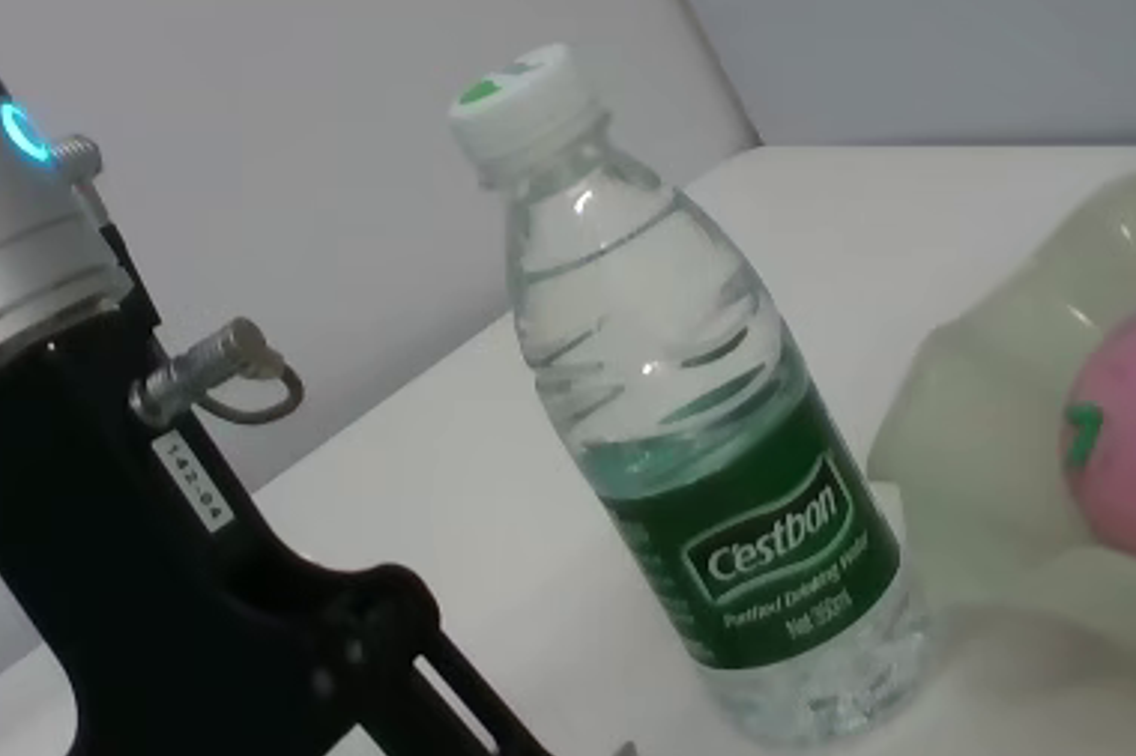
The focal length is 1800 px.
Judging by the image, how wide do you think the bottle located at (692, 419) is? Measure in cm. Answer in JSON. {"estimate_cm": 5.7}
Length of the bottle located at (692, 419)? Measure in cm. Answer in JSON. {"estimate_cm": 18.0}
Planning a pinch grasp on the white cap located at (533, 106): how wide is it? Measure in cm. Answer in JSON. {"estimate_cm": 2.2}
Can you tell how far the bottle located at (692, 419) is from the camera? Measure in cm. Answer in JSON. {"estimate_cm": 40.9}
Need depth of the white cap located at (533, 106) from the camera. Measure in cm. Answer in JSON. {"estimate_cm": 39.2}
